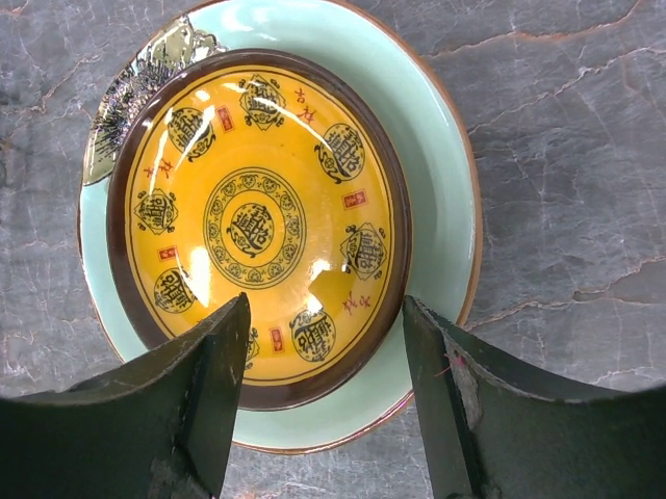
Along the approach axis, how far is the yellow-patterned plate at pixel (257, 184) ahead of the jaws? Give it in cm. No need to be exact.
About 6 cm along the axis.

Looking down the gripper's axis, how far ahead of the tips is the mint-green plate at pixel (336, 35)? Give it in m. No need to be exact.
Looks like 0.08 m.

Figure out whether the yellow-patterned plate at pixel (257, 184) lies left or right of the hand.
Left, no doubt.

